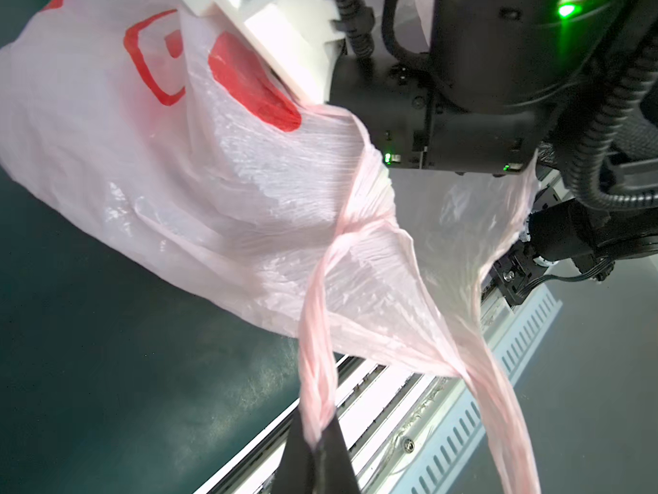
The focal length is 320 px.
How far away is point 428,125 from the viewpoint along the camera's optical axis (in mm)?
140

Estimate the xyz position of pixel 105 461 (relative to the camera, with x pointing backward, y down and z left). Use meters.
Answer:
(-0.193, 0.123, 0.137)

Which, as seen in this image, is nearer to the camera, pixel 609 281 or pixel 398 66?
pixel 398 66

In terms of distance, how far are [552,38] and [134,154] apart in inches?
6.40

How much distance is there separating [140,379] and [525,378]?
0.377m

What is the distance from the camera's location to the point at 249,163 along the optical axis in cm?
13.0

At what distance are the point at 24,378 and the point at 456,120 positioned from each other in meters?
0.271

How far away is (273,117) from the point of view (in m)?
0.130

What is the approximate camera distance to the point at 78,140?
0.140 m

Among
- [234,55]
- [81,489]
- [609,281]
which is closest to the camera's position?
[234,55]

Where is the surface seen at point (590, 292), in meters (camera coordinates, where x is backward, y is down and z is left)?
(-0.461, 0.058, -0.359)

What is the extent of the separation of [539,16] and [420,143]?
6.0 centimetres

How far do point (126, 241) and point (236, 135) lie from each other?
7.3 cm

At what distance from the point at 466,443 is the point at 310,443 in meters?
0.297

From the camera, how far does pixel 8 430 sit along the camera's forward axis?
7.00 inches

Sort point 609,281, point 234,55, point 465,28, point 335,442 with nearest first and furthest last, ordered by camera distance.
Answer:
point 335,442 < point 465,28 < point 234,55 < point 609,281

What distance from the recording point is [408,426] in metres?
0.288

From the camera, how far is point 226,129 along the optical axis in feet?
0.413

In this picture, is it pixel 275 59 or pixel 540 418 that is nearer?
pixel 275 59

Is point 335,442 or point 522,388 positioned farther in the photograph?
point 522,388

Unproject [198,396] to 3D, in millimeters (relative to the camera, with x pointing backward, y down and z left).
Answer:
(-224, 98, 92)

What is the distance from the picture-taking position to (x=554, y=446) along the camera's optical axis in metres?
0.357

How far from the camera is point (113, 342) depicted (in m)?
0.210
